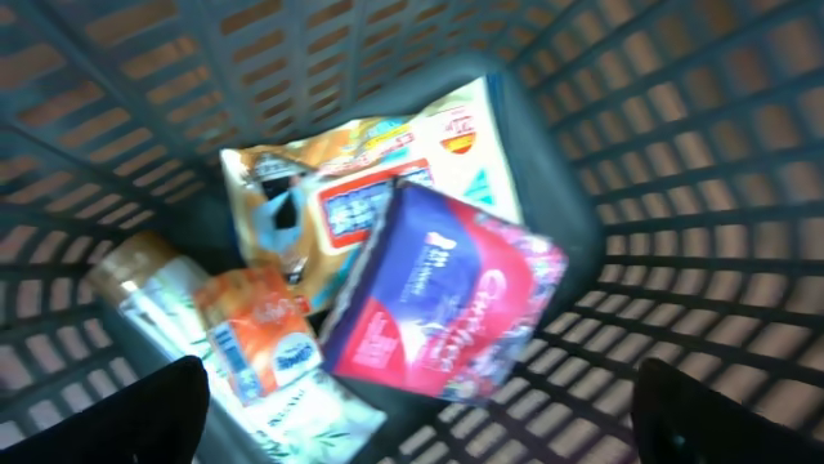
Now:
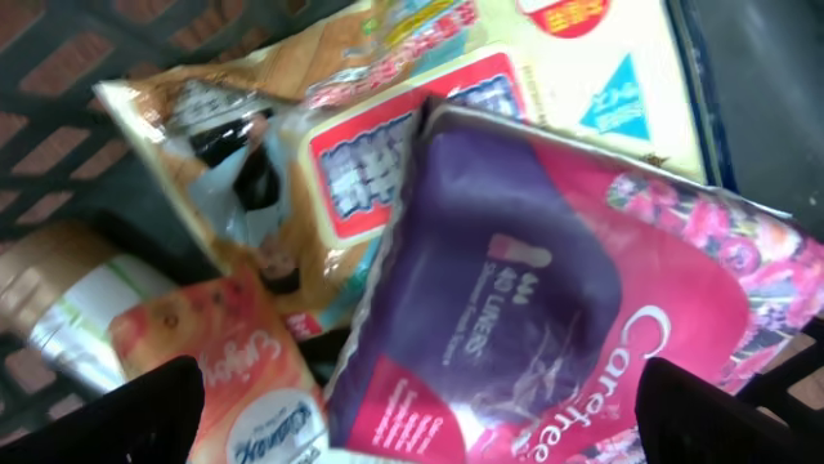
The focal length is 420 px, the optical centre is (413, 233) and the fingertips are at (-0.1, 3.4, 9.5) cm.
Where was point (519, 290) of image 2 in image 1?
[439, 260]
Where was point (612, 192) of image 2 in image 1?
[476, 218]
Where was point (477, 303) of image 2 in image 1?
[419, 266]
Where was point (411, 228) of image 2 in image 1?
[389, 232]
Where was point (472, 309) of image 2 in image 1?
[416, 269]
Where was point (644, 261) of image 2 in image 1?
[490, 248]
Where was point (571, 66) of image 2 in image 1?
[457, 168]
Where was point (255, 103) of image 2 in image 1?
[298, 168]
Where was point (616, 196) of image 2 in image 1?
[477, 220]
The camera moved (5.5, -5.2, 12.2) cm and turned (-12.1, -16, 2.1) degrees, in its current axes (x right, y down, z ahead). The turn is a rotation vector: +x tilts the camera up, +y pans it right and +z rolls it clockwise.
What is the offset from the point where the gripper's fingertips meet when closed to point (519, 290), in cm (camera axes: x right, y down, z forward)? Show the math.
Match in image 1: (439, 260)
Lens distortion: small
Corrected for the turn = (439, 260) rotated by (12.1, 16, -2.1) degrees = (563, 166)
Shift in y = 166 − 290 = -124 px
Pixels from centre = 166 − 233 = -67 px
Depth = (focal length × move down − pixels from centre × move ahead) / shift = (420 × (-5.2) − (-67) × 12.2) / (-124) = (-2184 − (-817.4)) / (-124) = -1366.6 / (-124) = 11.0 cm
Right of the camera = (x − centre x) × depth / focal length = (519 − 413) × 11.0 / 420 = 2.8 cm
Down from the camera = (y − centre y) × depth / focal length = (290 − 233) × 11.0 / 420 = 1.5 cm
Offset = (right, down, depth) − fingertips = (2.8, 1.5, 11.0) − (-0.1, 3.4, 9.5) = (2.9, -1.9, 1.5) cm
Is that point where the fingertips would close? no
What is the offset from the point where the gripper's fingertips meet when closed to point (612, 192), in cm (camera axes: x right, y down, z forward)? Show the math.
Match in image 1: (476, 218)
Lens distortion: small
Corrected for the turn = (476, 218) rotated by (12.1, 16, -2.1) degrees = (607, 116)
Shift in y = 116 − 192 = -76 px
Pixels from centre = 116 − 233 = -117 px
Depth = (focal length × move down − pixels from centre × move ahead) / shift = (420 × (-5.2) − (-117) × 12.2) / (-76) = (-2184 − (-1427.4)) / (-76) = -756.6 / (-76) = 10.0 cm
Right of the camera = (x − centre x) × depth / focal length = (612 − 413) × 10.0 / 420 = 4.7 cm
Down from the camera = (y − centre y) × depth / focal length = (192 − 233) × 10.0 / 420 = -1.0 cm
Offset = (right, down, depth) − fingertips = (4.7, -1.0, 10.0) − (-0.1, 3.4, 9.5) = (4.8, -4.4, 0.5) cm
Is that point where the fingertips would close? no
